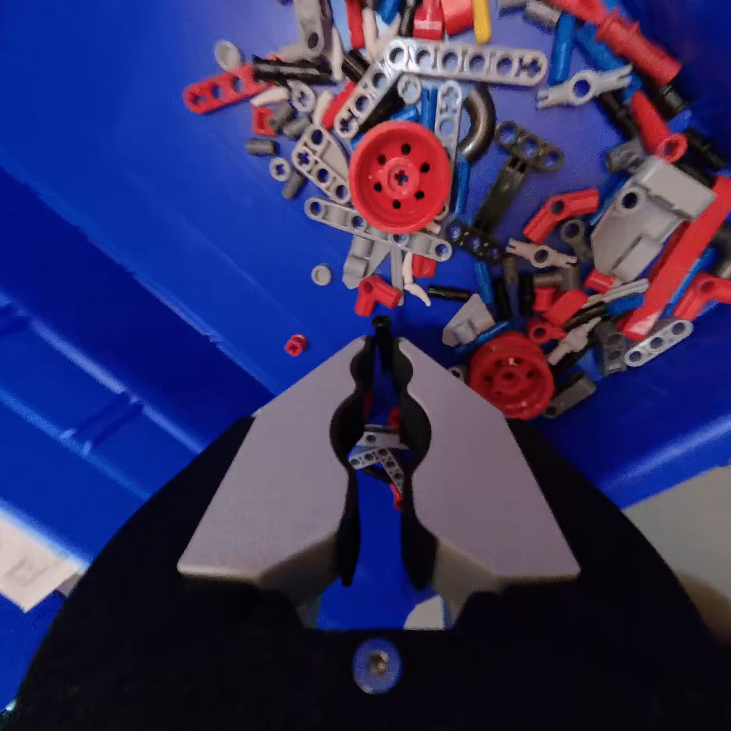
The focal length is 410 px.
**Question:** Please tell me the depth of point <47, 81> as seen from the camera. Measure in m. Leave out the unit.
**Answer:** 0.160

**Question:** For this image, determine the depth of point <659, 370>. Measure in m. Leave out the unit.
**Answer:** 0.144

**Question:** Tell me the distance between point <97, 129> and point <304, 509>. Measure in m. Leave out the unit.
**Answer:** 0.172

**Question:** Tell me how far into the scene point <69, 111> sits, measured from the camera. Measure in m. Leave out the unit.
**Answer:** 0.163

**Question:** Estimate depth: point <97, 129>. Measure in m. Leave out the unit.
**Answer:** 0.163

